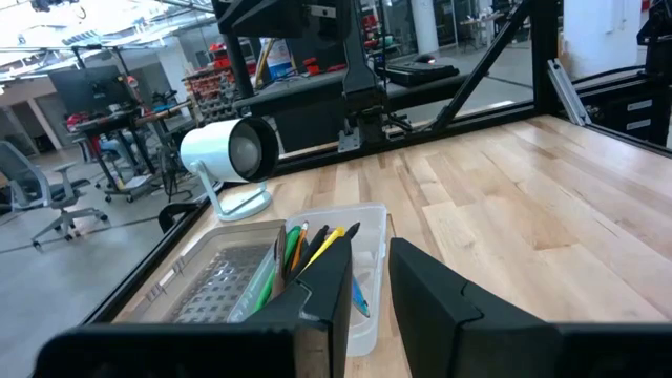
Tell me if pixel column 377, row 179 is farther away than pixel column 387, row 229. (Y/N) -> Y
Estimate the distance between the camera and pixel column 525, row 192. I need it in cm. -> 44.3
What distance is there between pixel column 193, row 61 and pixel column 387, row 229 in cm? -> 448.5
Pixel column 46, row 244 vs pixel column 193, row 61, which is nearer the lens? -> pixel column 46, row 244
Report the depth value at pixel column 51, row 125. I need it in cm. -> 393.9
At what distance from the camera does pixel column 625, row 145 appear in cm? -> 49.8
Checking: how far is pixel column 377, row 179 from pixel column 46, row 244 in cm? -> 345.7
